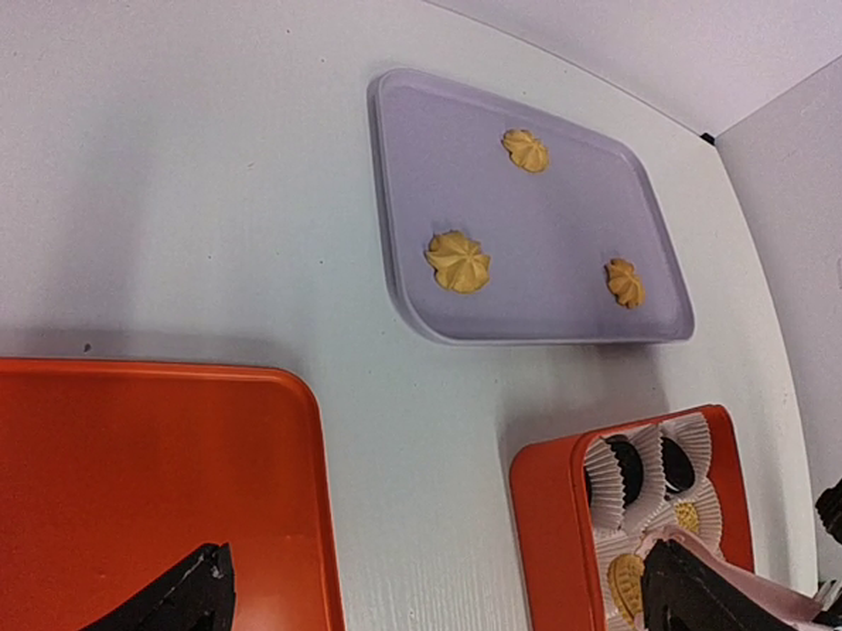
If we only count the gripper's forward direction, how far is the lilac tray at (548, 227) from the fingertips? about 11.9 inches
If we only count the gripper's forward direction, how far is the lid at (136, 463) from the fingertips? about 3.0 inches
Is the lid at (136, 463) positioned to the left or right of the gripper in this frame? left
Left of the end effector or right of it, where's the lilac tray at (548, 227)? right
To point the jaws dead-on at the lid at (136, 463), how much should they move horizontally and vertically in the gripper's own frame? left 5.3 inches; down 1.7 inches
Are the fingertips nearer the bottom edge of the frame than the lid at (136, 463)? yes
